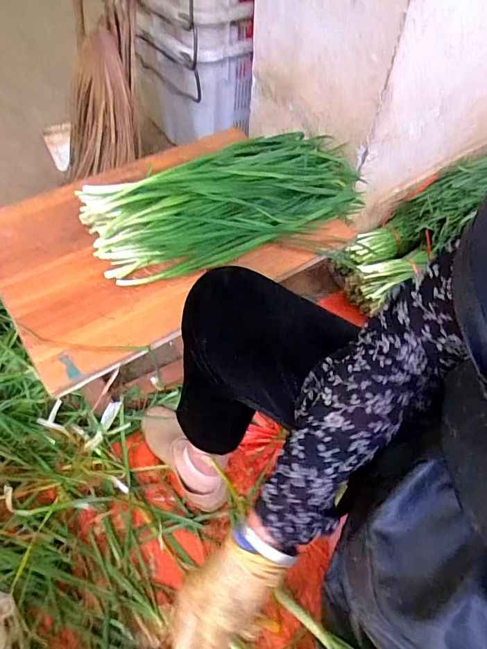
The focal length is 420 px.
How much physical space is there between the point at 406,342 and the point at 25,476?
0.664m

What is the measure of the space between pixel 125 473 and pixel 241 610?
446mm

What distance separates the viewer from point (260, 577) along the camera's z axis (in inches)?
13.58

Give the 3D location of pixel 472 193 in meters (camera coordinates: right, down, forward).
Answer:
(0.513, -0.294, 0.948)

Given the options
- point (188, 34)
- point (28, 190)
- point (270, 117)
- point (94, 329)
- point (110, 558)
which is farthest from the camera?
point (28, 190)

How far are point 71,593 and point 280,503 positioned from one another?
472mm

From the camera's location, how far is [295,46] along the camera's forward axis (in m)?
0.878

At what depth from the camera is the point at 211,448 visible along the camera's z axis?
1.965ft

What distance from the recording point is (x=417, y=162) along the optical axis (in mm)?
948

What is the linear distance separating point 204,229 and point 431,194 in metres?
0.601

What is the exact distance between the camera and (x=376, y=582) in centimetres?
31.6

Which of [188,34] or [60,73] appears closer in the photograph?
[188,34]

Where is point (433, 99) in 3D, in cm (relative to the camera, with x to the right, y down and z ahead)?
(37.2, -43.9, 82.7)

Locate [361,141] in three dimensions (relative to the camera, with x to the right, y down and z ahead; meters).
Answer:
(0.217, -0.336, 0.778)

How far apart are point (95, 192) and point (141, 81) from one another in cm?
64.5

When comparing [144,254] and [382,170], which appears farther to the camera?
[382,170]

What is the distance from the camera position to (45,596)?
0.624 metres

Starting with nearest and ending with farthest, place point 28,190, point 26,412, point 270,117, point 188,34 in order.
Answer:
1. point 26,412
2. point 188,34
3. point 270,117
4. point 28,190

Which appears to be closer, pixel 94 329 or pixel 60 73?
pixel 94 329

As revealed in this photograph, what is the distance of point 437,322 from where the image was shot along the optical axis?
292 millimetres

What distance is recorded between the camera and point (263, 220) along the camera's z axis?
2.224 ft

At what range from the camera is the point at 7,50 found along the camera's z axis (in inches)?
52.10

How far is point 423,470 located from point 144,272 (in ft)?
1.548
